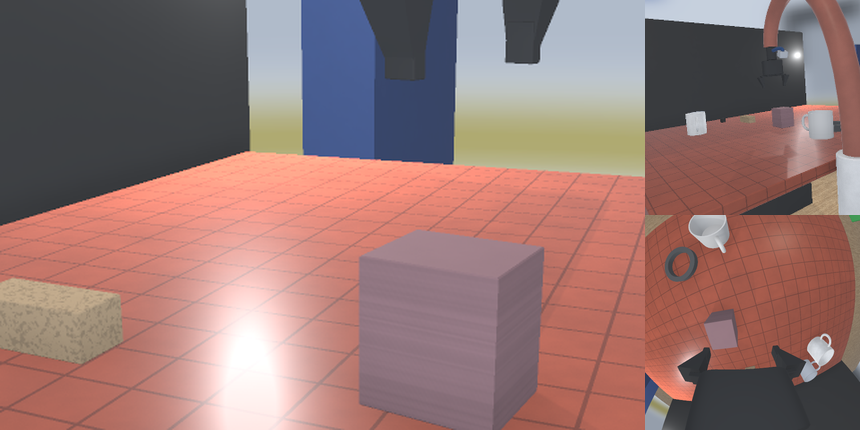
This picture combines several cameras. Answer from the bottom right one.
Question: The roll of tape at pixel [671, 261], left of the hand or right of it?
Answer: Left.

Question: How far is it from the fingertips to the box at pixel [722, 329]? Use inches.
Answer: Approximately 4.3 in.

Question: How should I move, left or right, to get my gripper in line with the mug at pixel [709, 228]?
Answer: Left.

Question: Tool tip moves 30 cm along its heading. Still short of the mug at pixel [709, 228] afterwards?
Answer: No.

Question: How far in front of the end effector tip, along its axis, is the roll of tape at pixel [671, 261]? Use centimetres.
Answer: Approximately 17.2 cm.

